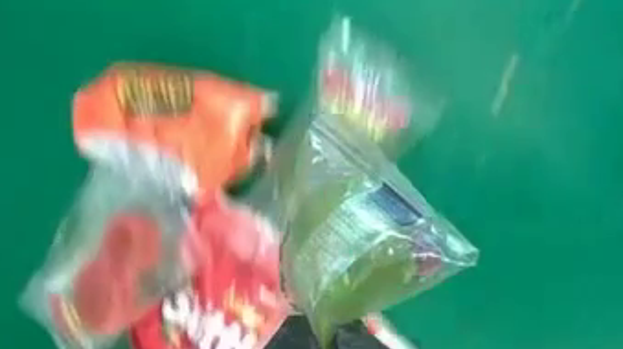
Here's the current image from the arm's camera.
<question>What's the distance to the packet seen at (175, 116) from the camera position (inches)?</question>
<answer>7.3 in.</answer>
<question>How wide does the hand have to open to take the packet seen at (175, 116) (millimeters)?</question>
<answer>33 mm.</answer>
